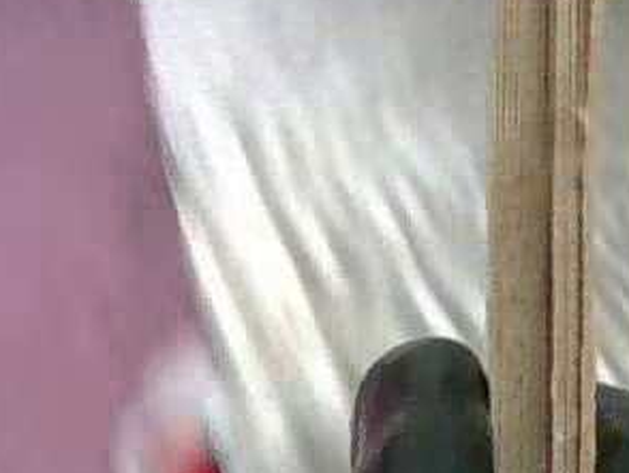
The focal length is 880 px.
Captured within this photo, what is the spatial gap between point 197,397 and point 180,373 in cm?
1.0

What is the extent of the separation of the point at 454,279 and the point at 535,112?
0.342m

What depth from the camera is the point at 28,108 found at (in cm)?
38.2

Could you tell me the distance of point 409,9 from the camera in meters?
0.729

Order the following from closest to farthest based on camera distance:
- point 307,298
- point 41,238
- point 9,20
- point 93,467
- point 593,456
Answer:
point 593,456
point 93,467
point 41,238
point 307,298
point 9,20

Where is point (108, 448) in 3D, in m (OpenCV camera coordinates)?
(-0.056, 0.058, 0.244)

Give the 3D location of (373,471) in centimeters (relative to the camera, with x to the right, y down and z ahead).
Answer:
(0.5, 1.9, 6.8)

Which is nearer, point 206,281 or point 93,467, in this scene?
point 93,467

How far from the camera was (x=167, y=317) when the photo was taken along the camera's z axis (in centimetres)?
29.7

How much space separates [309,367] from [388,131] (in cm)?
23.0

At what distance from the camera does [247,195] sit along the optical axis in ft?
1.395

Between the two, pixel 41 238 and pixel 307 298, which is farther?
pixel 307 298

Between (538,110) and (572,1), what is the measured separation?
10 millimetres

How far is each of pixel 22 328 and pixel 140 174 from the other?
10.7 centimetres

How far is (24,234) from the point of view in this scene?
0.311 meters

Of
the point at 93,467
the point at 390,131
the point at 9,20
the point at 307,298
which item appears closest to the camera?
the point at 93,467

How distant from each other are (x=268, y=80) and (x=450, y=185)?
0.126 metres

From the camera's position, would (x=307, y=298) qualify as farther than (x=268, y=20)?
No

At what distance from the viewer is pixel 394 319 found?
1.224ft

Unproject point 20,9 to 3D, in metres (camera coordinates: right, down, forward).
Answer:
(-0.140, -0.109, 0.469)

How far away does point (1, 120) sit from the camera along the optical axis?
1.211 ft

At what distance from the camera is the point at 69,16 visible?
18.95 inches

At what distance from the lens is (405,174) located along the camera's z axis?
0.489 meters
